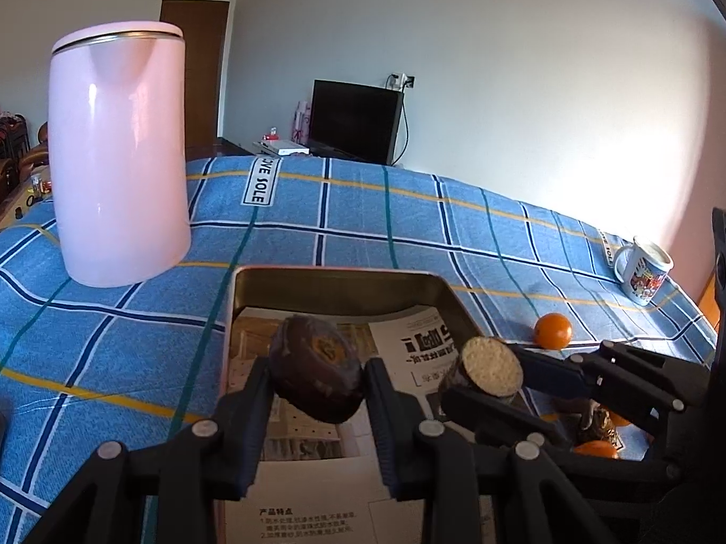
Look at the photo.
[request] Looking at a see-through print of this image from the printed side, is the dark brown round fruit near <314, 368> to the left or right of the pink kettle?
[reply] right
[request] Suppose you trimmed away the right half of the picture. Would most of the pink kettle remain?
[reply] yes
[request] If the picture were mirrored top-to-bottom, would the dark brown round fruit near <314, 368> then sit nearer the top edge than the pink kettle?
[reply] yes
